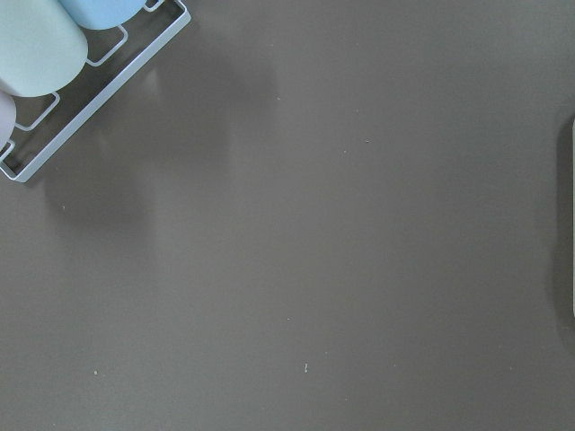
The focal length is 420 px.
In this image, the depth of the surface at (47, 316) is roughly 377mm.
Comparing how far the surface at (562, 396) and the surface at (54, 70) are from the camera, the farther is the surface at (562, 396).
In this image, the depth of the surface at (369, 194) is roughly 371mm.
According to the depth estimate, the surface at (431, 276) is 362mm from the camera.
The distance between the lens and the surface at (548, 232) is 360mm.
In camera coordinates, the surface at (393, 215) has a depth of 369mm.
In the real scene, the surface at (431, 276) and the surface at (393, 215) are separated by 62mm, point to point.
